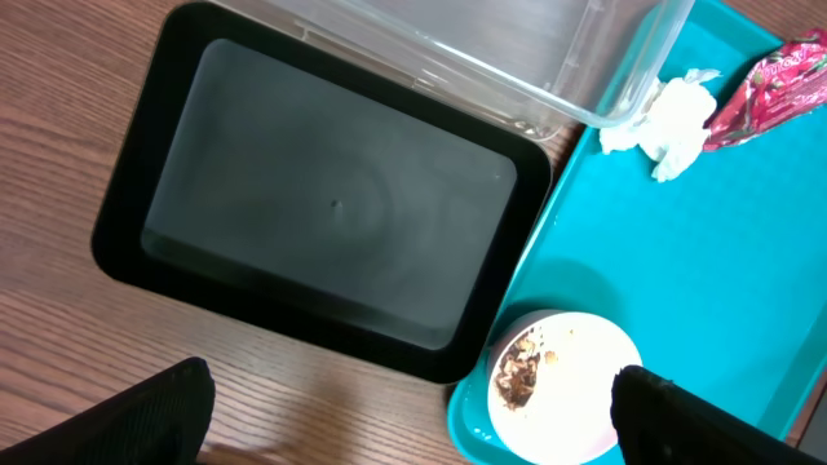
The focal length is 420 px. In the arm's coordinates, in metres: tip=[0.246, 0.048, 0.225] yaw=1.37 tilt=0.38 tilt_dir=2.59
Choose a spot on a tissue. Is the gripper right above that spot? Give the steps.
Tissue: at (664, 128)
Where the gripper would land: (373, 247)
Offset right in the image ≈ 0.216 m
Offset up in the image ≈ 0.092 m
Image right, in the arm's axes = (cos(yaw), sin(yaw)) = (cos(1.37), sin(1.37)) = (0.199, 0.980)
Image up, in the arm's axes = (-sin(yaw), cos(yaw)) = (-0.980, 0.199)
Move = offset right · image right + offset up · image up = 0.216 · (0.199, 0.980) + 0.092 · (-0.980, 0.199) = (-0.047, 0.230) m
New position = tip + move = (0.246, 0.048) + (-0.047, 0.230) = (0.199, 0.278) m
Length of the move = √((-0.047)² + 0.230²) = 0.235 m
Lined up (within 0.02 m)? 0.235 ≥ 0.02, so no
